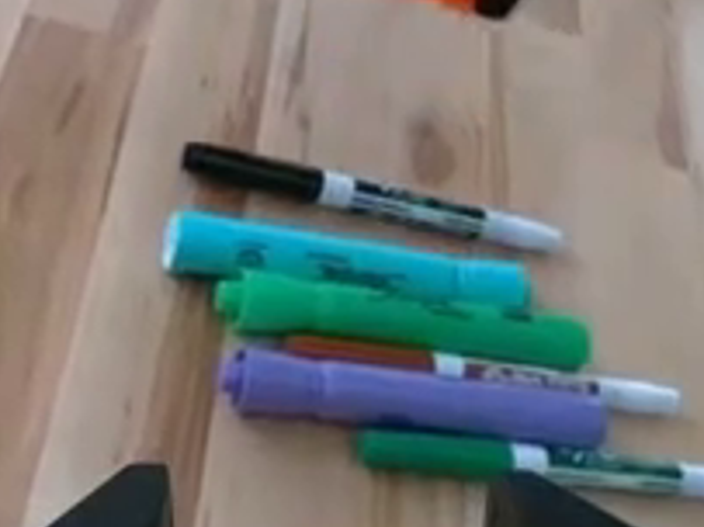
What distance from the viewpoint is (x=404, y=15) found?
0.465 m

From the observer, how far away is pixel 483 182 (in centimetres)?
42.1

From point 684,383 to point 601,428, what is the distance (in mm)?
59

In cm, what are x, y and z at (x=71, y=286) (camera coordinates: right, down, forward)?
(-8.3, 0.7, 32.6)

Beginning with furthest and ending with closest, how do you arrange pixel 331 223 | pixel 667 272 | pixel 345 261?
pixel 667 272 → pixel 331 223 → pixel 345 261

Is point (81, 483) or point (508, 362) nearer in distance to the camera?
point (81, 483)

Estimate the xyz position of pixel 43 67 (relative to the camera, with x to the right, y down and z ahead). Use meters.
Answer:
(-0.104, -0.066, 0.374)

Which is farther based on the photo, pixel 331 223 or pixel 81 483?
pixel 331 223

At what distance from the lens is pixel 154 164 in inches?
14.45

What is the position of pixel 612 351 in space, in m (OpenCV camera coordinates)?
(0.088, 0.031, 0.393)

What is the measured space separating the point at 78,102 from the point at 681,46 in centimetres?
28.7

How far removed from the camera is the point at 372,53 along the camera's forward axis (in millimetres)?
443

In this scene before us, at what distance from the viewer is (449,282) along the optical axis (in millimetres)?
365

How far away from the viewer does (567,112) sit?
465 mm

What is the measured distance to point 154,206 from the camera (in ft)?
1.170

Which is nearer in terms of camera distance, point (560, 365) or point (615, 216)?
point (560, 365)

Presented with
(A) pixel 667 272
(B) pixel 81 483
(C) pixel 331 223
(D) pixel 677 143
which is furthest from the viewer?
(D) pixel 677 143

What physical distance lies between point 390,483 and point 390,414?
0.020 meters

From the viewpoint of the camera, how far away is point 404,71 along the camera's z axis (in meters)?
0.444

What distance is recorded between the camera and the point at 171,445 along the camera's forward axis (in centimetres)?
30.7

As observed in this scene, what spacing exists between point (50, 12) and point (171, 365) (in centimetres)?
14.6

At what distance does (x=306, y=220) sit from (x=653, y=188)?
15.4 centimetres

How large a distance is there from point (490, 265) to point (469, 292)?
0.51 inches
